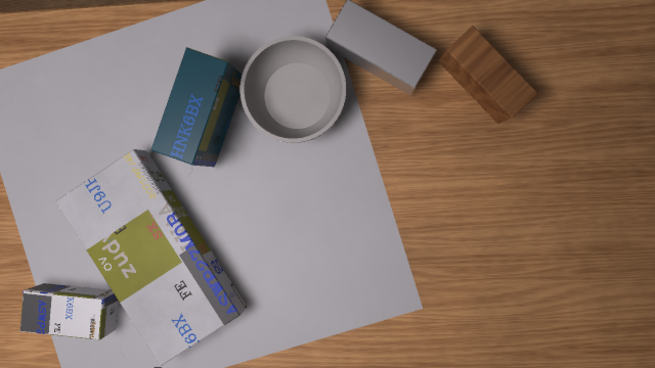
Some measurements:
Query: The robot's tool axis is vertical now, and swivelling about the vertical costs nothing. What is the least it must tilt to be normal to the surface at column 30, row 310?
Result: Around 0 degrees.
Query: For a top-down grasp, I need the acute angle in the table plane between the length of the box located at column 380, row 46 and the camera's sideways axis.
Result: Around 30 degrees.
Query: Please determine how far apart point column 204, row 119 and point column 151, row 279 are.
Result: Around 13.8 cm.
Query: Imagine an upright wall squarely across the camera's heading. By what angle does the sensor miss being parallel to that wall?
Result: Around 87 degrees.
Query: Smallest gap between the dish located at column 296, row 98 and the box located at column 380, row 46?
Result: Around 0.6 cm.
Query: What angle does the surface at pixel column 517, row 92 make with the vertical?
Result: Around 90 degrees.
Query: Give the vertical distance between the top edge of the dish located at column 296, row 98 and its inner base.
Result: Around 3.1 cm.
